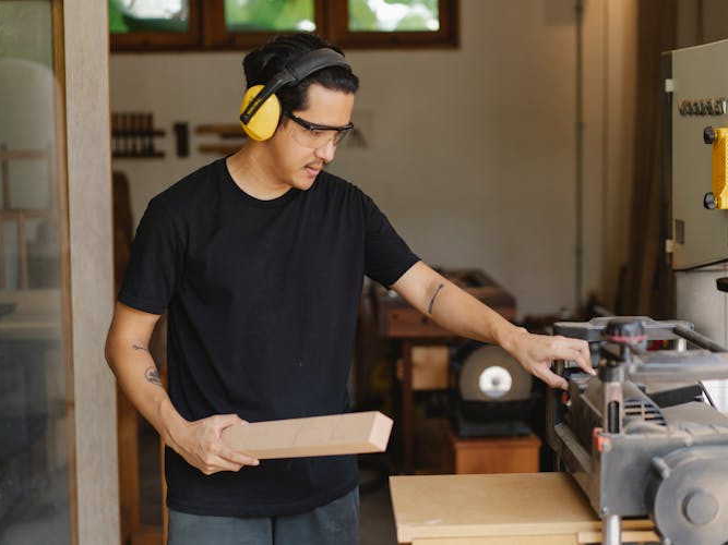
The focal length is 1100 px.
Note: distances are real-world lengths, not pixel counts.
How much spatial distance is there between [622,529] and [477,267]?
15.6 feet

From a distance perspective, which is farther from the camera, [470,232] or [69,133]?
[470,232]

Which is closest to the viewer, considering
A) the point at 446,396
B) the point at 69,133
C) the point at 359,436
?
the point at 359,436

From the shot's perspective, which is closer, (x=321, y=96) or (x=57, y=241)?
(x=321, y=96)

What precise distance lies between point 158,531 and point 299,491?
2114 mm

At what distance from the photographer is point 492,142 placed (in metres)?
6.43

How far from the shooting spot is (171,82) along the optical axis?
21.1 feet

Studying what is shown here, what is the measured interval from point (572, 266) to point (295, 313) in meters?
4.62

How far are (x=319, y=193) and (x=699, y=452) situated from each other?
2.95ft

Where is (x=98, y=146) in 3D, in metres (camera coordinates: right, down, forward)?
(-0.70, -0.33, 2.90)

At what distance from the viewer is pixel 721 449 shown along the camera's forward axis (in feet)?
5.45

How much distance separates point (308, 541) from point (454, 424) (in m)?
2.07

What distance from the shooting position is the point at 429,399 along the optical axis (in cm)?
544

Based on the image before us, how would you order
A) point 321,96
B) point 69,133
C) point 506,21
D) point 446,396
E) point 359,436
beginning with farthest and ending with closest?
point 506,21 → point 446,396 → point 69,133 → point 321,96 → point 359,436

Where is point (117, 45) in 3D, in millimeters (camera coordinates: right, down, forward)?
(-1423, -1313, 6379)

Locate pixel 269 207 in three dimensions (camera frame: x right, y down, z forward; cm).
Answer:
(-18, -12, 210)

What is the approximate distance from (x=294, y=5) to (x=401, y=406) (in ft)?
8.20

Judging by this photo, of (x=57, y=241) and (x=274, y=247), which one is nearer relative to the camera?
(x=274, y=247)

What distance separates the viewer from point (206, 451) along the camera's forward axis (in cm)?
184

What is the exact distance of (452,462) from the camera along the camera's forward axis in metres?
4.17

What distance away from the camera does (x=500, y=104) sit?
6394 mm

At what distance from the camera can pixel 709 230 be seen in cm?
221

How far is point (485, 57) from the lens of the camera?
6367 mm
